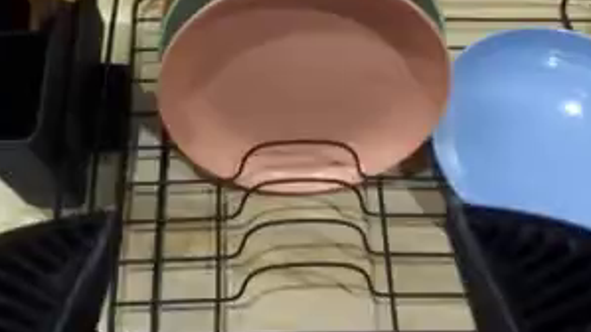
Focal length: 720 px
(1) If I'm looking through this camera, how far away is the spot at pixel (404, 129)?
(A) 467mm
(B) 300mm
Solution: A
(2) Depth to the spot at pixel (331, 244), please.
(A) 348mm
(B) 487mm
Solution: B
(3) From this vantage point, how far off is the rack located at (325, 263)?
(A) 917mm
(B) 480mm
Solution: B
(4) Guess how far the blue plate located at (562, 135) is from the lens.
(A) 515mm
(B) 359mm
(C) 250mm
(D) 738mm
Solution: A
(5) Find the depth of the black caddy located at (10, 76).
(A) 236mm
(B) 70mm
(C) 129mm
(D) 431mm
Solution: D
(6) By how much does the camera's distance to the spot at pixel (582, 22) exceed its distance to the pink plate located at (305, 76)?
(A) 259mm
(B) 464mm
(C) 145mm
(D) 81mm
Solution: C
(7) Farther one, the spot at pixel (309, 182) or the spot at pixel (190, 44)?
(A) the spot at pixel (309, 182)
(B) the spot at pixel (190, 44)
Solution: A
